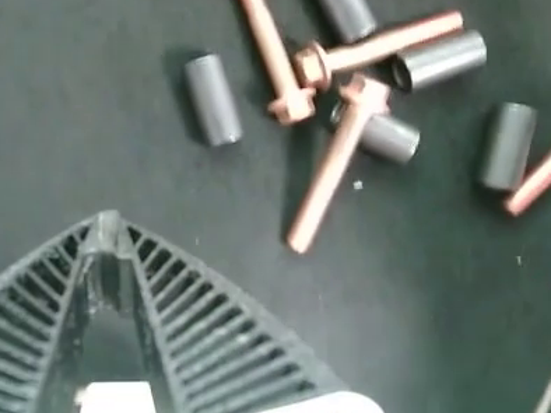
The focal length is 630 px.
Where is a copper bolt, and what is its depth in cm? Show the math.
Location: (367, 95)
Edges: (314, 239), (371, 79)
Size in the image = sqrt((371 - 314)^2 + (239 - 79)^2) = 170 px
True size ≈ 6.8 cm
Distance from the camera = focal length * true size / size in the image = 630 * 6.8 / 170 = 25.2 cm
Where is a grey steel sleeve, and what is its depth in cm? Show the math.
Location: (204, 72)
Edges: (198, 57), (227, 144)
Size in the image = sqrt((227 - 198)^2 + (144 - 57)^2) = 92 px
True size ≈ 3.5 cm
Distance from the camera = focal length * true size / size in the image = 630 * 3.5 / 92 = 24.0 cm
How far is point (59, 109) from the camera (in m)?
0.253
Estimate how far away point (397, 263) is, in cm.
25.8
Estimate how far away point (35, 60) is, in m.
0.254
